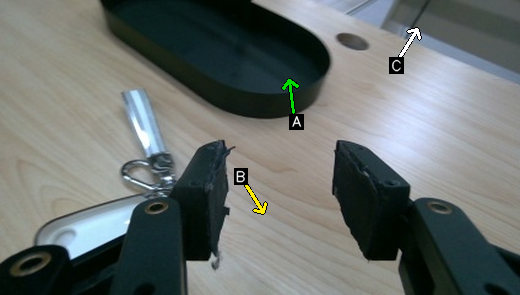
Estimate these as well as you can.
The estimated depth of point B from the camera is 186mm.
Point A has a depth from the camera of 290mm.
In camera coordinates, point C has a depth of 1206mm.
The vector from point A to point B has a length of 161mm.
